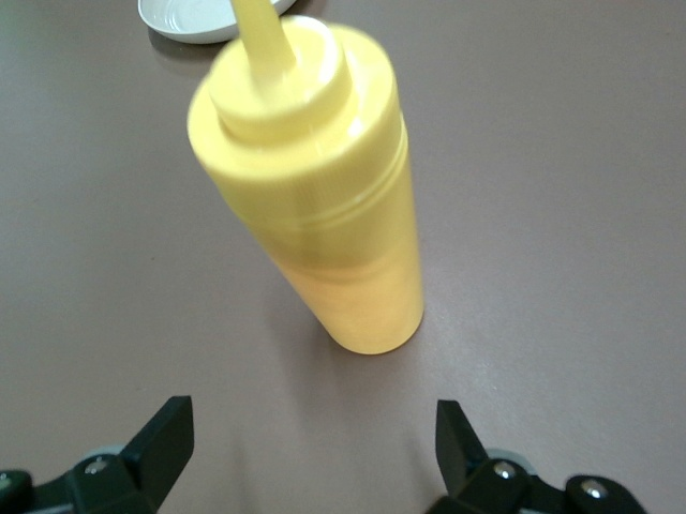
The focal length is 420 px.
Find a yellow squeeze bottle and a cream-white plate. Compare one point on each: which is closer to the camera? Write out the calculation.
Yellow squeeze bottle: pixel (298, 134), depth: about 10.0 cm
Cream-white plate: pixel (200, 21), depth: about 43.0 cm
Comparison: 10.0 < 43.0
Closer: yellow squeeze bottle
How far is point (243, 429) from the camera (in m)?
0.238
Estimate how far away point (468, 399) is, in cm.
22.0
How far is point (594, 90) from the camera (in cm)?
29.1
